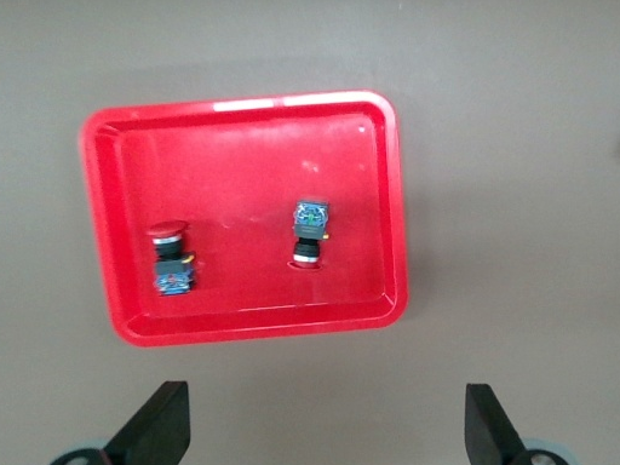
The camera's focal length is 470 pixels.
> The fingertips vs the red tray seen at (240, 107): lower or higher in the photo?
The fingertips are lower in the photo.
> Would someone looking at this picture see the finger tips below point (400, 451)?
No.
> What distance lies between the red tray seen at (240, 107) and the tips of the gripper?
Around 38.4 cm, I'd say.
